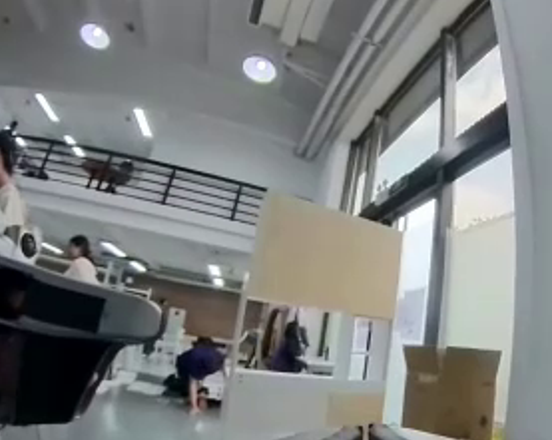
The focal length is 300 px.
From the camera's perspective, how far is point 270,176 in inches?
227.40

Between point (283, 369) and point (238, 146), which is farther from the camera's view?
point (238, 146)

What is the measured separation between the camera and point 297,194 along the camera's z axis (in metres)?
5.767

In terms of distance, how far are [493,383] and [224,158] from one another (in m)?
5.466

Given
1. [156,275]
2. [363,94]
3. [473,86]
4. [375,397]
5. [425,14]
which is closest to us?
[375,397]

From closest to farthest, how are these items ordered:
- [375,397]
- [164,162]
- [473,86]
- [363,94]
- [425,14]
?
[375,397], [473,86], [425,14], [363,94], [164,162]

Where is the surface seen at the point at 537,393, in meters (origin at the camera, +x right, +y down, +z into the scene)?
(0.899, 0.595, 0.677)

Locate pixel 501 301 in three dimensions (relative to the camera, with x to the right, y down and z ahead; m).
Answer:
(1.231, 0.421, 1.309)

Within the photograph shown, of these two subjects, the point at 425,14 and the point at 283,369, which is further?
the point at 283,369

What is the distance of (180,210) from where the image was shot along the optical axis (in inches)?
210.46

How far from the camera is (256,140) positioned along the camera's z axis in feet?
19.462

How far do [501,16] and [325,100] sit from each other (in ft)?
10.929

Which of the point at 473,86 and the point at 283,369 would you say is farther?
the point at 283,369

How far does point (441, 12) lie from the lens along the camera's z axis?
2.655 metres

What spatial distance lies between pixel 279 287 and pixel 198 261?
4.984 metres

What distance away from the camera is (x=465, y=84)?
2.329 m

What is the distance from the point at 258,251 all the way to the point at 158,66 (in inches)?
220.87

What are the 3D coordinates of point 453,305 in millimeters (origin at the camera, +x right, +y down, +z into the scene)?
(1174, 554, 1713)

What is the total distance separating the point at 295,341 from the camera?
366.2 centimetres

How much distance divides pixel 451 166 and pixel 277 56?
379.5 centimetres

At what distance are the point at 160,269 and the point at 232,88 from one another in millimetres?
3839

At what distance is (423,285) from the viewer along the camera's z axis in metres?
2.080

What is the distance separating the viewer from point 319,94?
545.8 cm
